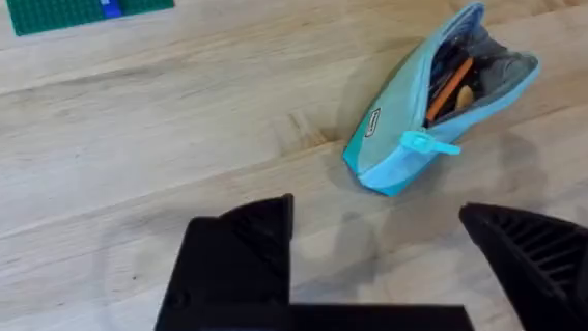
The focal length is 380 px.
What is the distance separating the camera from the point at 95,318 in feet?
1.171

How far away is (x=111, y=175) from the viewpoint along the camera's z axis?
1.257 feet

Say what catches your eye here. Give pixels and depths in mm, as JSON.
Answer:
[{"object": "orange pen", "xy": [448, 88], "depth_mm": 434}]

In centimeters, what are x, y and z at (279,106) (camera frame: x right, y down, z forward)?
(-1.6, -6.7, 43.1)

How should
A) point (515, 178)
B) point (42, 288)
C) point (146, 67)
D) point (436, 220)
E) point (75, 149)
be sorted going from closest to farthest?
1. point (42, 288)
2. point (75, 149)
3. point (146, 67)
4. point (436, 220)
5. point (515, 178)

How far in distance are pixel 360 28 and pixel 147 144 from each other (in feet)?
0.942

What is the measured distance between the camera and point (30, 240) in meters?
0.359

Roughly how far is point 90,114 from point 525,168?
0.513m

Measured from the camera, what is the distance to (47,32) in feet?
1.300

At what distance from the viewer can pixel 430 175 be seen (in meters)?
0.451

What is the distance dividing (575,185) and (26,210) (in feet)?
2.079

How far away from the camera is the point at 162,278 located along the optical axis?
375 mm

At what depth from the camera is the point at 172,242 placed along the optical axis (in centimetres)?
38.3

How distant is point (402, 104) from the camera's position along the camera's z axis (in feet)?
1.221

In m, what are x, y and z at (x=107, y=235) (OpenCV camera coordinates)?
(-0.184, 0.069, 0.372)

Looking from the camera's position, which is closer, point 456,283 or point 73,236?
point 73,236

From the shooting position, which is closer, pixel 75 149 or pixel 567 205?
pixel 75 149

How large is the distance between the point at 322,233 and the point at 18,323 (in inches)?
11.82
